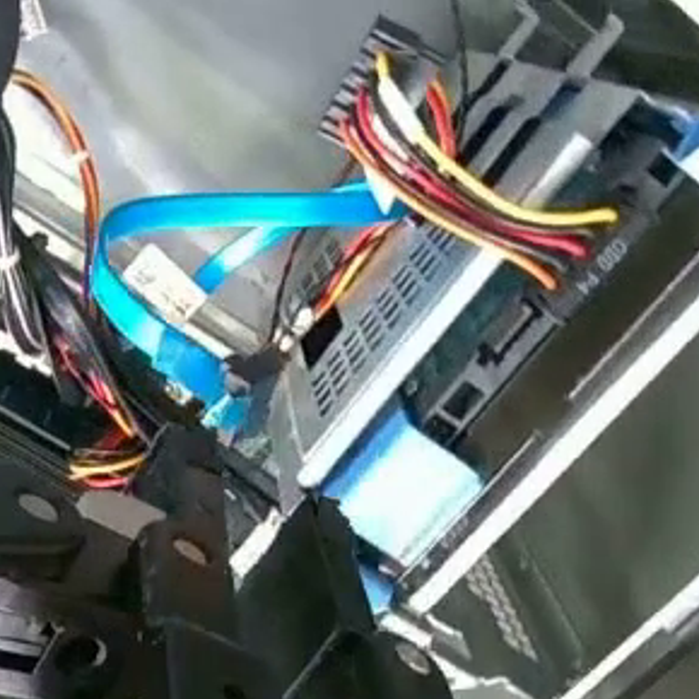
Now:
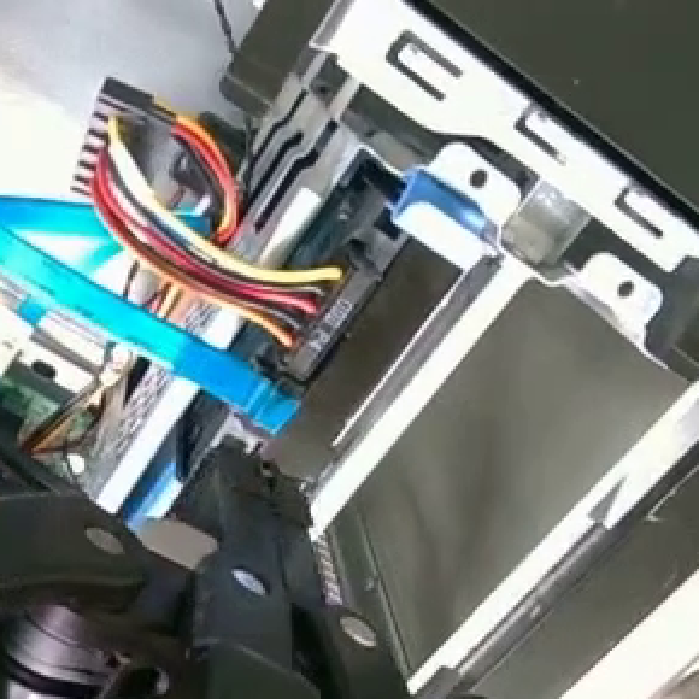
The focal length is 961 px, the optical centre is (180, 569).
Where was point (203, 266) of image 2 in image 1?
[468, 203]
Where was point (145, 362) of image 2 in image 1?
[335, 325]
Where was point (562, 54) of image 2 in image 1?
out of view
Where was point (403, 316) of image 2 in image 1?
[660, 268]
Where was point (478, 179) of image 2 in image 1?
out of view
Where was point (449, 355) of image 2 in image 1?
out of view
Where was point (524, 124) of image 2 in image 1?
out of view
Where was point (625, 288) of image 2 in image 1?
out of view
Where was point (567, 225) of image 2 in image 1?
out of view
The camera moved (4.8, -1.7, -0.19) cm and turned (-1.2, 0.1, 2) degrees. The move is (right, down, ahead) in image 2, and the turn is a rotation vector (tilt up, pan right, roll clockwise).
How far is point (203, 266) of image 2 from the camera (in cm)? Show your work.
In image 1: (468, 203)
Lens distortion: small
Corrected for the turn = (468, 203) rotated by (1.2, -0.1, -2) degrees = (455, 170)
Parallax in x = 455 - 203 = 252 px
Pixels from centre = 455 - 180 = 275 px
Depth = (focal length * move right - pixels from centre * move ahead) / parallax = (961 * 4.8 - 275 * (-0.19)) / 252 = (4612.8 - (-52.25)) / 252 = 4665.05 / 252 = 18.5 cm
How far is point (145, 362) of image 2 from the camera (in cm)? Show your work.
In image 1: (335, 325)
Lens distortion: small
Corrected for the turn = (335, 325) rotated by (1.2, -0.1, -2) degrees = (325, 298)
Parallax in x = 325 - 145 = 180 px
Pixels from centre = 325 - 180 = 145 px
Depth = (focal length * move right - pixels from centre * move ahead) / parallax = (961 * 4.8 - 145 * (-0.19)) / 180 = (4612.8 - (-27.55)) / 180 = 4640.35 / 180 = 25.8 cm
